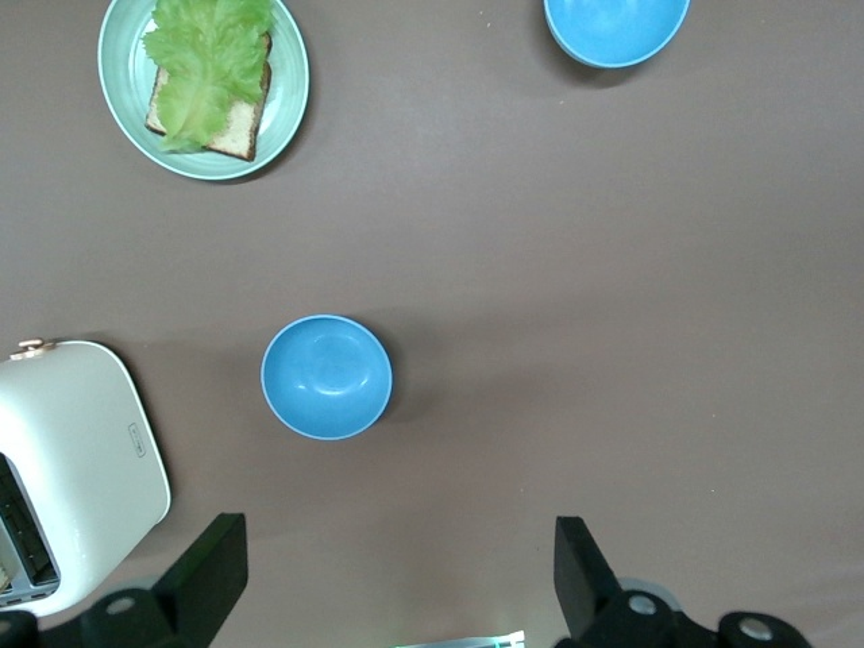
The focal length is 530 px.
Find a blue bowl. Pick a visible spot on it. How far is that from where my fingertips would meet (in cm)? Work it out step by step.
Where the fingertips would meet: at (403, 527), depth: about 16.4 cm
Blue bowl: at (326, 367), depth: about 58.4 cm
Forward = object depth - fingertip depth = 58.4 - 16.4 = 42.0 cm
Right of the fingertips: about -11.3 cm
Down from the fingertips: about -2.0 cm
Total distance = sqrt(forward^2 + right^2 + down^2) = sqrt(42.0^2 + (-11.3)^2 + (-2.0)^2) = 43.5 cm
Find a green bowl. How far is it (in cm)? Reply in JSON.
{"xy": [127, 70], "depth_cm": 51.8}
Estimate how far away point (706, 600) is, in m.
0.67
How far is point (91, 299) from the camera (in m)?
0.57
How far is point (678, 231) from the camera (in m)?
0.57
